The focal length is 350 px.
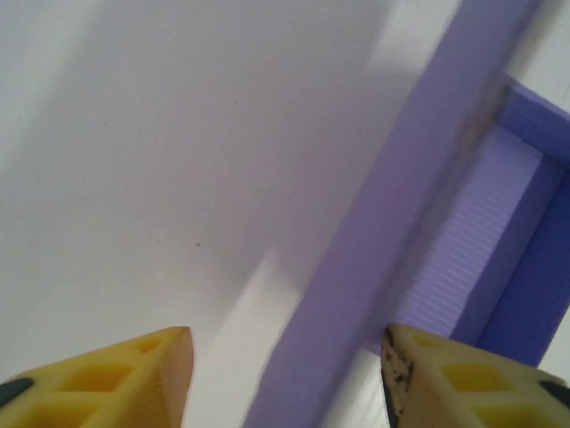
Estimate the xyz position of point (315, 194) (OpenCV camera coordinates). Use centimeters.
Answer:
(2.0, -1.1, 20.6)

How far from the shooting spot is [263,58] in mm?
207

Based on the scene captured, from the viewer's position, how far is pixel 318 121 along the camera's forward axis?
208 millimetres

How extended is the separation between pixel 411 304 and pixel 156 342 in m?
0.166

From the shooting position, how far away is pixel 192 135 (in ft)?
0.667

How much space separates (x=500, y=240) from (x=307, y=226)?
118mm

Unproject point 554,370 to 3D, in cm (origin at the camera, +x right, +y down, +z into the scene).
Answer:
(16.5, 9.4, 20.9)

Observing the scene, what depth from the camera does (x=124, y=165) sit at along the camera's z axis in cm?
20.1

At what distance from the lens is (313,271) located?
20.4 cm

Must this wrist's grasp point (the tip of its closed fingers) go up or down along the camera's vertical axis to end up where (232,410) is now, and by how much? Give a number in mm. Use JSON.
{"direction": "down", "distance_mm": 78}

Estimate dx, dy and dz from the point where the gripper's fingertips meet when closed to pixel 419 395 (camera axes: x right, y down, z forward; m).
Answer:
(0.026, 0.002, -0.022)

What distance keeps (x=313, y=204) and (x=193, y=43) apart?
0.390 feet

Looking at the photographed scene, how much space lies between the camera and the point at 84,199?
199 millimetres

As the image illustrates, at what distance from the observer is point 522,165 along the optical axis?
0.213 m

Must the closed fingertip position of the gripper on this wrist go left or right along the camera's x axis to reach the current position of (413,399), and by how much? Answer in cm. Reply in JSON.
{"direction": "right", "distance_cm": 2.6}

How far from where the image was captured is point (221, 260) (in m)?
0.202

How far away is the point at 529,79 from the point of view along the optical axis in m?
0.215

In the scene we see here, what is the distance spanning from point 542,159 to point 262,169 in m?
0.173

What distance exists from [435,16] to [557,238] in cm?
15.1

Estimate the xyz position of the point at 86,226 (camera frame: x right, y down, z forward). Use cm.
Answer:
(-11.2, 0.7, 19.8)

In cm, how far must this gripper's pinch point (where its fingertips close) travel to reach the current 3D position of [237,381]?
12.7

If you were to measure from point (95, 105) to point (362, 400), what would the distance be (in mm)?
232
